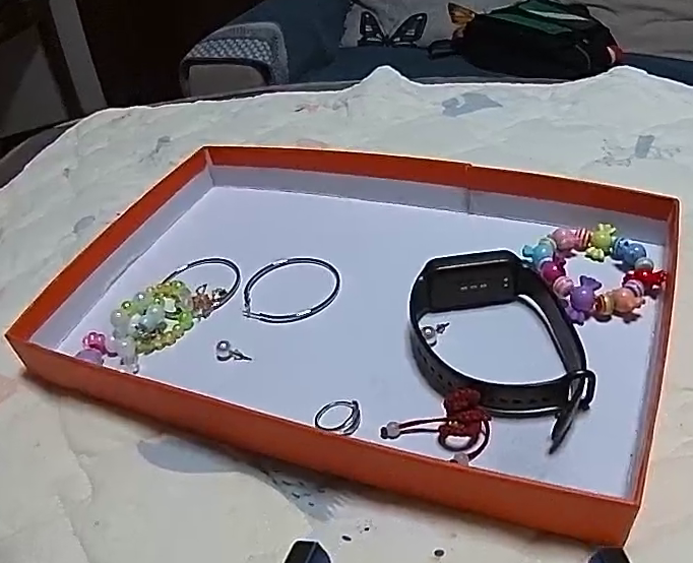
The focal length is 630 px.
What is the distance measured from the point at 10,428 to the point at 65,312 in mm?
73

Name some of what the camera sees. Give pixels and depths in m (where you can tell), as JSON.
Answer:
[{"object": "colourful bead bracelet", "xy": [594, 273]}, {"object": "black watch band", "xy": [503, 339]}, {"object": "pale green bead bracelet", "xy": [158, 314]}, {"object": "orange tray", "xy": [340, 456], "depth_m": 0.209}, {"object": "red knotted cord", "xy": [457, 423]}, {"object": "pearl stud", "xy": [231, 350], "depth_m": 0.289}]

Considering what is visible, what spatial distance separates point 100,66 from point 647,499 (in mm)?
2863

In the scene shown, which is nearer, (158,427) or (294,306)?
(158,427)

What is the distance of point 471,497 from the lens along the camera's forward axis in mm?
192

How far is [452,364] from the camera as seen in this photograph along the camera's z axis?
0.259 metres

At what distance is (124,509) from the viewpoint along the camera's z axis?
228 mm

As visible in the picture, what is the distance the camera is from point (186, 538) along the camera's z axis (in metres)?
0.213

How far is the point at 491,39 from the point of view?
151.6 centimetres

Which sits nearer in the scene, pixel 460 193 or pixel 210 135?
pixel 460 193

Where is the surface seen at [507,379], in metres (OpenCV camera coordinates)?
(0.066, 0.040, 0.246)

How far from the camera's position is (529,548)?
18.4 centimetres

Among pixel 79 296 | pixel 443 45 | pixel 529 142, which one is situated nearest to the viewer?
pixel 79 296

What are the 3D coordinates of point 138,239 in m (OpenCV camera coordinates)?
(-0.129, -0.029, 0.373)

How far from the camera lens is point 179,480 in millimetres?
235

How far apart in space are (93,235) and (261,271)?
0.163 meters

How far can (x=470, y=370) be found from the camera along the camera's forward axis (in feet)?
0.835

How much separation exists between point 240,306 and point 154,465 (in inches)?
3.92
